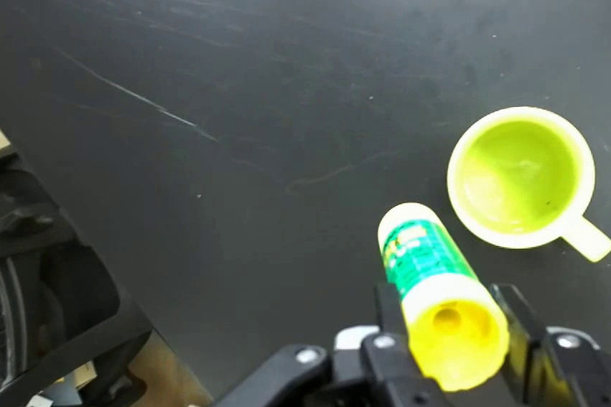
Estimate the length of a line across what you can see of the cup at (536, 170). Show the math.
Real size: about 8.5 cm
Edge pixels: (524, 248), (546, 110)
Size in the image = sqrt((546 - 524)^2 + (248 - 110)^2) = 140 px
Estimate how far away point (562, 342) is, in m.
0.13
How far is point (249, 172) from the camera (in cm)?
47.0
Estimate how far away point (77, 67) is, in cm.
49.2
